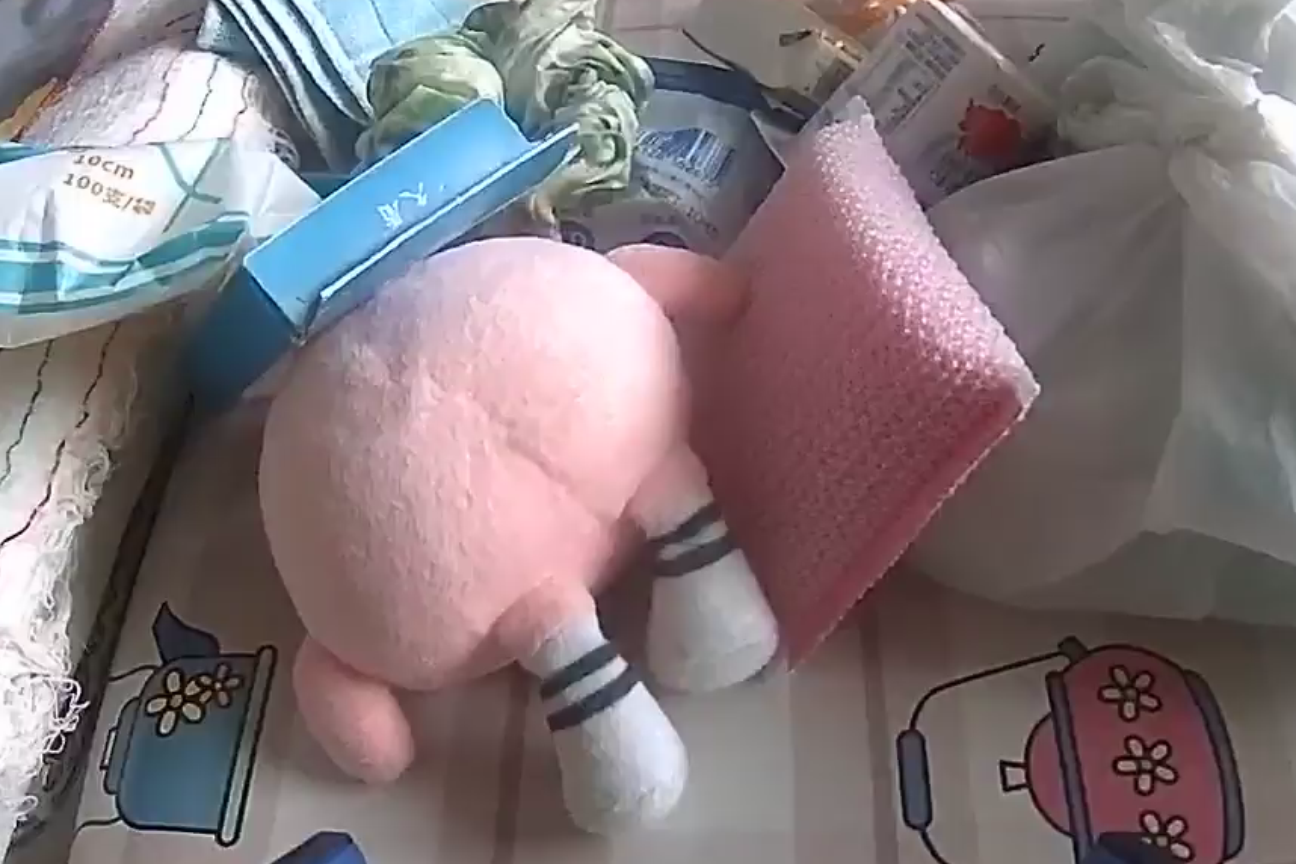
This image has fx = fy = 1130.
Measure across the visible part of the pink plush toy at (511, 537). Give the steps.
Real span ≈ 9.1 cm
Opposite edges: (277, 560), (722, 518)
Span in the image = √((722 - 277)² + (560 - 518)²) = 447 px
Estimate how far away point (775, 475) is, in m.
0.233
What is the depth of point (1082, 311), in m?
0.221
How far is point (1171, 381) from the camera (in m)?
0.210
